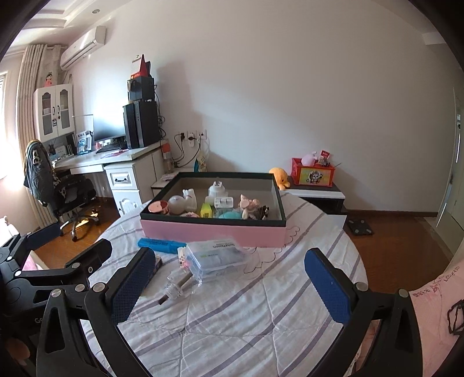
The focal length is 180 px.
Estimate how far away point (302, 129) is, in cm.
129.6
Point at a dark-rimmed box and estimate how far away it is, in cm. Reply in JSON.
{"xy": [250, 233], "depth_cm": 30.4}
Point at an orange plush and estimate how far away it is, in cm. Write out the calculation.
Position in the image: (281, 177)
Edge pixels: (274, 167), (287, 188)
Span in pixels = sqrt((287 - 274)^2 + (188 - 167)^2) = 25 px
Real span: about 17.3 cm
Depth = focal length * real span / span in pixels = 180 * 17.3 / 25 = 124.6 cm
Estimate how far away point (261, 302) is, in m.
0.211
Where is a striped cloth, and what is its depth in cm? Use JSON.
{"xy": [264, 321], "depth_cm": 18.4}
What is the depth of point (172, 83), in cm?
125.3
